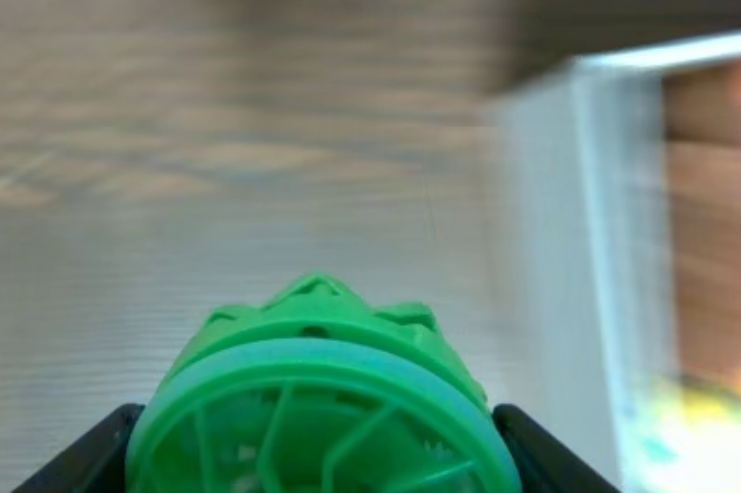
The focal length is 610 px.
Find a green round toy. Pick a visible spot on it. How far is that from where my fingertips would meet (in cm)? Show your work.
Where the fingertips would meet: pixel (301, 437), depth ~ 9.5 cm
Green round toy: pixel (317, 453), depth ~ 7.0 cm
Forward = object depth - fingertip depth = 7.0 - 9.5 = -2.5 cm
Right of the fingertips ~ 0.2 cm
Down from the fingertips ~ -0.7 cm
Straight-line distance = sqrt(forward**2 + right**2 + down**2) = sqrt((-2.5)**2 + 0.2**2 + (-0.7)**2) = 2.6 cm
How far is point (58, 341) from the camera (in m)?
0.274
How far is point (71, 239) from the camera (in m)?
0.272
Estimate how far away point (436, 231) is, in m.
0.279
